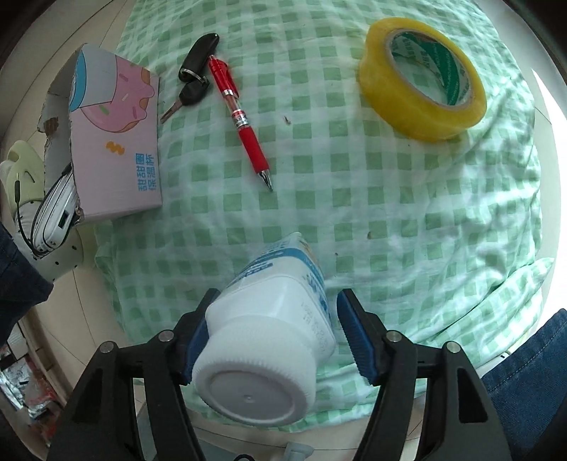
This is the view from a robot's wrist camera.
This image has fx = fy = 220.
By my estimate, pixel 339,277 is 17.5cm from the camera.
The distance between the lens and pixel 153,367 is 5.5cm.
From the lens, pixel 188,315 is about 8.9cm away.
